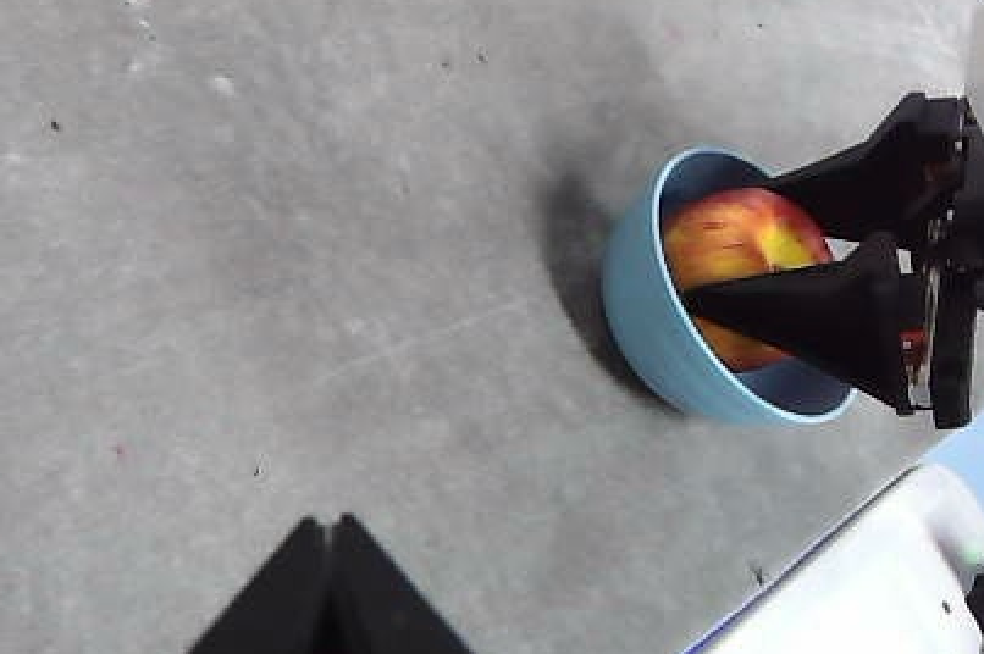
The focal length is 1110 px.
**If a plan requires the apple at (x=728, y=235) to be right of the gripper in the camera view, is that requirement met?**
yes

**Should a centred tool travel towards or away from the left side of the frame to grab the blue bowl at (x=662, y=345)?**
away from

